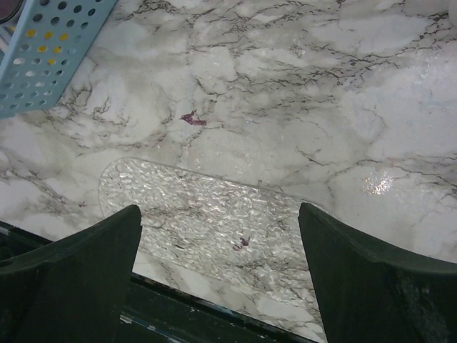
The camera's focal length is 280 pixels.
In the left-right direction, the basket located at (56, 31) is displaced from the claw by 14.5 centimetres left.
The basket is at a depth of 23.9 centimetres.
